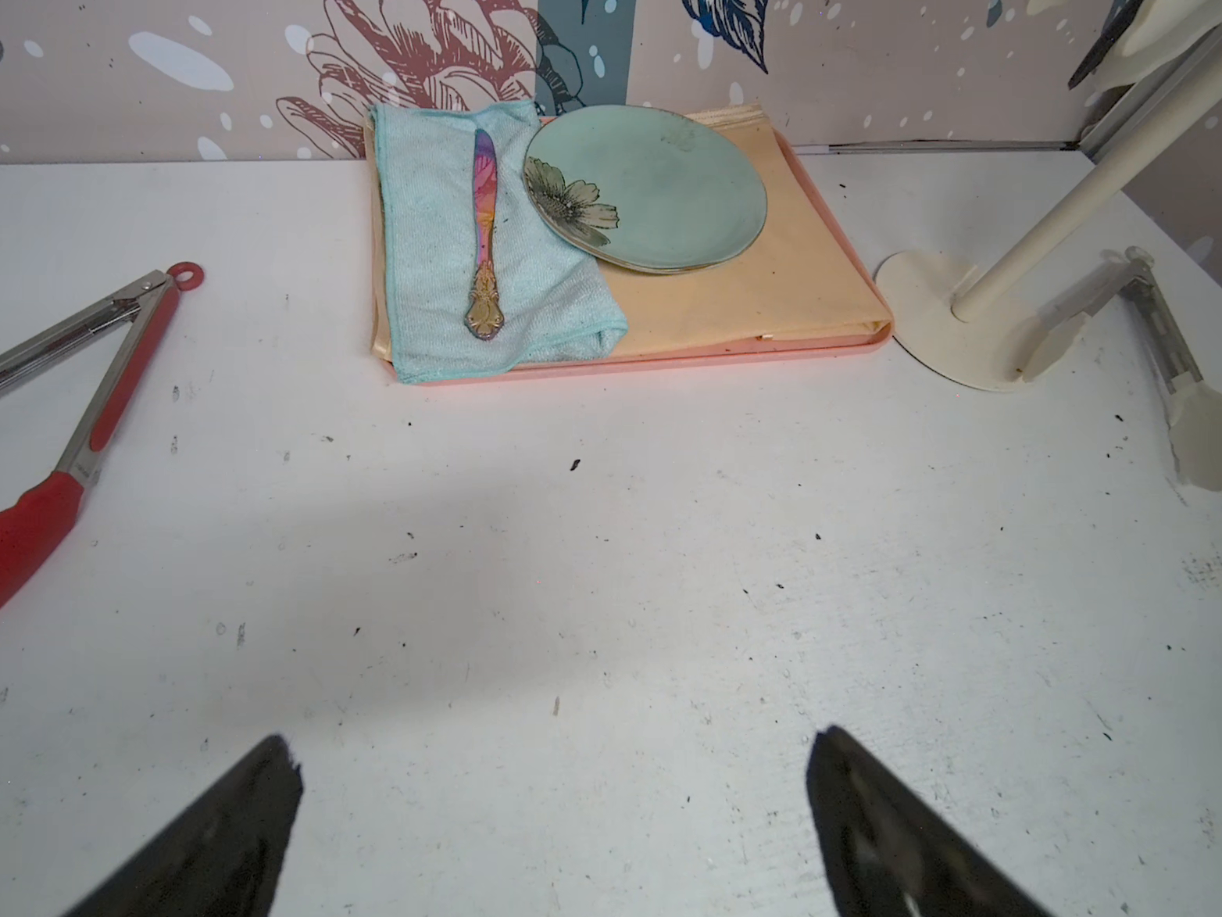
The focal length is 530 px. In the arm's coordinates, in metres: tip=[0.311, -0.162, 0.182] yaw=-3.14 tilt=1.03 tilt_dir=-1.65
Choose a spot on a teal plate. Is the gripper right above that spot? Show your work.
Teal plate: pixel (643, 187)
Spot straight below the gripper: (496, 788)
Gap right in the image ≈ 0.105 m
Gap up in the image ≈ 0.408 m
Image right, in the arm's axes = (cos(yaw), sin(yaw)) = (cos(-3.14), sin(-3.14)) = (-1.000, -0.002)
Image up, in the arm's axes = (-sin(yaw), cos(yaw)) = (0.002, -1.000)
Move = gap right * image right + gap up * image up = 0.105 * (-1.000, -0.002) + 0.408 * (0.002, -1.000) = (-0.104, -0.408) m
Goal = tip + move = (0.311, -0.162) + (-0.104, -0.408) = (0.207, -0.570) m
Distance to move = sqrt((-0.104)^2 + (-0.408)^2) = 0.421 m
Lined up (within 0.02 m)? 0.421 >= 0.02, so no
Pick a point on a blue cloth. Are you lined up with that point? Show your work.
Blue cloth: pixel (565, 320)
Spot straight below the gripper: (496, 788)
Gap right in the image ≈ 0.030 m
Gap up in the image ≈ 0.234 m
Image right, in the arm's axes = (cos(yaw), sin(yaw)) = (cos(-3.14), sin(-3.14)) = (-1.000, -0.002)
Image up, in the arm's axes = (-sin(yaw), cos(yaw)) = (0.002, -1.000)
Move = gap right * image right + gap up * image up = 0.030 * (-1.000, -0.002) + 0.234 * (0.002, -1.000) = (-0.030, -0.234) m
Goal = tip + move = (0.311, -0.162) + (-0.030, -0.234) = (0.281, -0.396) m
Distance to move = sqrt((-0.030)^2 + (-0.234)^2) = 0.236 m
Lined up (within 0.02 m)? 0.236 >= 0.02, so no
